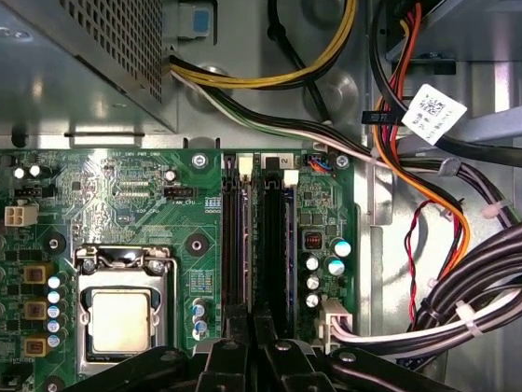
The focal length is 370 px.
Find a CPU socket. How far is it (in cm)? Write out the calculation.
Location: (128, 315)
Edge pixels: (77, 310), (176, 307)
Span in pixels = sqrt((176 - 77)^2 + (310 - 307)^2) = 99 px
Physical span: about 4.9 cm
Distance = focal length * physical span / span in pixels = 370 * 4.9 / 99 = 18.3 cm
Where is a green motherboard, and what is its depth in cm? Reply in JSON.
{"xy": [77, 259], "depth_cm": 18.8}
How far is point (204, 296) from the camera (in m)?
0.188
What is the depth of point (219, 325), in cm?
18.7
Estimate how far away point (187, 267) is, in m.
0.189
